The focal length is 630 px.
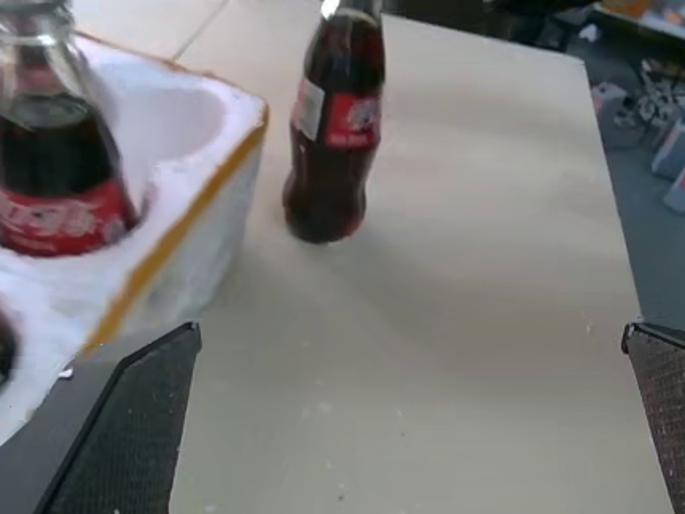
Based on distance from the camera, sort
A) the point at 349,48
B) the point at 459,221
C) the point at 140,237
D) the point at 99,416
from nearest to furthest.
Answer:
the point at 99,416, the point at 140,237, the point at 349,48, the point at 459,221

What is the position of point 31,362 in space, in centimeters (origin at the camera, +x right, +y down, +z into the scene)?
(-10.1, 3.4, 20.3)

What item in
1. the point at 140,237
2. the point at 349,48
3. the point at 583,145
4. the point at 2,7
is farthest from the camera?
the point at 583,145

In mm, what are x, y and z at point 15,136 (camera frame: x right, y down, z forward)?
(-115, -43, 225)

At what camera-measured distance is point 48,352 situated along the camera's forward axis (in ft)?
0.675

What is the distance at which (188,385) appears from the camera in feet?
0.318

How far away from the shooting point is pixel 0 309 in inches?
8.51

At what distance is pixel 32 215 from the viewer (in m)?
0.236

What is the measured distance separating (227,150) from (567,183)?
1.050 ft

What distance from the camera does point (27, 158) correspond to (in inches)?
8.94

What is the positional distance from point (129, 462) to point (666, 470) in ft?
0.243

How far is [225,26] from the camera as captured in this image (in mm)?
641

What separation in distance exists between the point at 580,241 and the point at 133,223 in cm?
32.6

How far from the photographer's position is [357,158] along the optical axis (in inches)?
14.53

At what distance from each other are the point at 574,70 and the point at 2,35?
25.00 inches

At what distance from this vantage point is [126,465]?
0.238 feet

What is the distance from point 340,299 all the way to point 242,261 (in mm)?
64

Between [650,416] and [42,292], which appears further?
[42,292]

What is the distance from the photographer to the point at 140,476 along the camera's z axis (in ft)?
0.251

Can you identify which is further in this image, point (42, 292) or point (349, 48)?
point (349, 48)

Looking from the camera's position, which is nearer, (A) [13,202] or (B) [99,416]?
(B) [99,416]

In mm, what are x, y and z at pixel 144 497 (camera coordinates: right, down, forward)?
(-25, 30, 77)
